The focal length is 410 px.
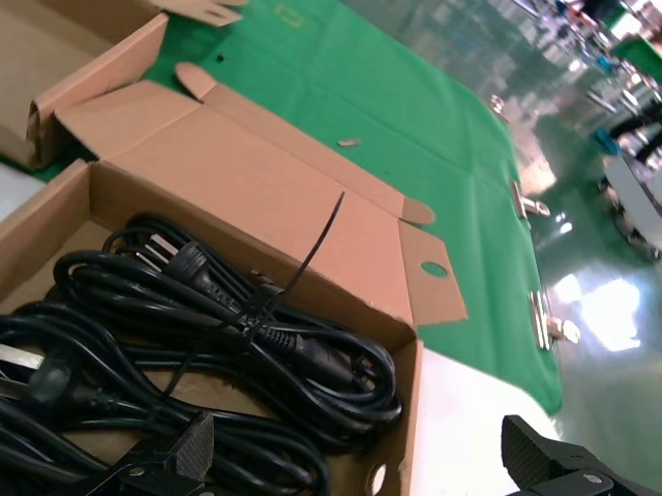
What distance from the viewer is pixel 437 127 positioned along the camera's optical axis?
617 mm

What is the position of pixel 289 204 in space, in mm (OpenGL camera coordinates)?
(-36, 37, -327)

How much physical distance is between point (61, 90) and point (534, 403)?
47.0 cm

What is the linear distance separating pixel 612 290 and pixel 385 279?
2765 mm

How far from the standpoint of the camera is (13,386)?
0.593 feet

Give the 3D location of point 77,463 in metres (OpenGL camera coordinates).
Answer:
(-0.115, -0.096, -0.180)

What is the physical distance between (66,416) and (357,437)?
162 mm

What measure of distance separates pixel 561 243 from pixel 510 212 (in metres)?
2.29

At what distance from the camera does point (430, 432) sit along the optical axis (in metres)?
0.32

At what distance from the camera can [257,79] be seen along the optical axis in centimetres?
46.1

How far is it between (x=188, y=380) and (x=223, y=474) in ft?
0.20

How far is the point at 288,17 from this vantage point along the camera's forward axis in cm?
57.4

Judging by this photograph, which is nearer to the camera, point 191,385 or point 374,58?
point 191,385

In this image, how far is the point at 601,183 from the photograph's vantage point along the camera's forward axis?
3.38 metres

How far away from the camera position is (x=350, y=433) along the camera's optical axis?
24.5 cm

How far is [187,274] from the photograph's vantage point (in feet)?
0.71

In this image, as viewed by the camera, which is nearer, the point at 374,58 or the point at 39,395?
the point at 39,395

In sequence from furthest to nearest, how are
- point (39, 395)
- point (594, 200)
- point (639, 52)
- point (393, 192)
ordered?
1. point (639, 52)
2. point (594, 200)
3. point (393, 192)
4. point (39, 395)

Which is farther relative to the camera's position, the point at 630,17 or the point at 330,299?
the point at 630,17

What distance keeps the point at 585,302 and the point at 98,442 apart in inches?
100.71

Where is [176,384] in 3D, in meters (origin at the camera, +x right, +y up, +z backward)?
(-0.093, -0.079, -0.238)

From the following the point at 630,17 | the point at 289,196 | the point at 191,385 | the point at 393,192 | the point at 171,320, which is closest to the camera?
the point at 171,320

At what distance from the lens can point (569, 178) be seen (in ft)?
10.58
